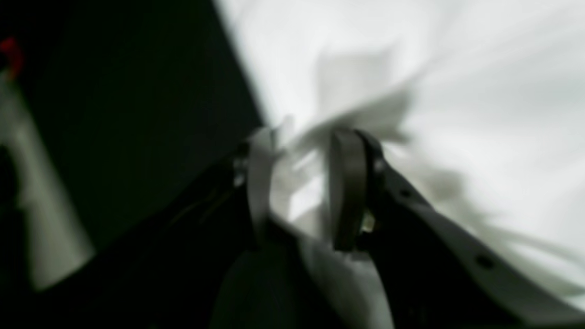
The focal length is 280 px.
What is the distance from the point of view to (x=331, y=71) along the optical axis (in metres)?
0.129

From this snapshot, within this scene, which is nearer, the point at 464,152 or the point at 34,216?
the point at 464,152

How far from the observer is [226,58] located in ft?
0.541

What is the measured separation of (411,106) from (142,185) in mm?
214

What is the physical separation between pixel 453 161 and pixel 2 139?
0.568 meters

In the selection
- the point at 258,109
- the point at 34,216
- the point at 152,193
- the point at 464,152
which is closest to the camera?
the point at 464,152

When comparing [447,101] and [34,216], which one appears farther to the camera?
[34,216]

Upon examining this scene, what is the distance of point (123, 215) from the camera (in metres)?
0.257

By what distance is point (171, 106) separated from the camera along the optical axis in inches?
7.86

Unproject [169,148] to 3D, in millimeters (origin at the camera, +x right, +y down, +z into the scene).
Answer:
(-88, -11, 208)

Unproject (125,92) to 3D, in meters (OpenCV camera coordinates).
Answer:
(-0.131, -0.057, 0.231)

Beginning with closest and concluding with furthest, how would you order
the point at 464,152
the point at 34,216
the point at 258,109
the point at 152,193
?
the point at 464,152 < the point at 258,109 < the point at 152,193 < the point at 34,216

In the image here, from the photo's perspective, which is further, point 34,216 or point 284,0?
point 34,216

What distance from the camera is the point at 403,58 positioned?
0.363 ft

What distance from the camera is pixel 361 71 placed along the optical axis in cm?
12.1

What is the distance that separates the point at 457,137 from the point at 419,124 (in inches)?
0.59

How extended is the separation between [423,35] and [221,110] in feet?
0.377

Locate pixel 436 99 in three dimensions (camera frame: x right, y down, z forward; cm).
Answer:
(5.5, -2.5, 10.5)

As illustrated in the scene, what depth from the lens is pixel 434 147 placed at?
10.7cm

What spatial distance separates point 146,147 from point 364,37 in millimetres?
183

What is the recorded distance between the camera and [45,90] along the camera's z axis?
0.313m

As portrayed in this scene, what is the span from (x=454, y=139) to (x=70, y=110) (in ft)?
1.103

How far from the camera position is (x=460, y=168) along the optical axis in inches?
4.04
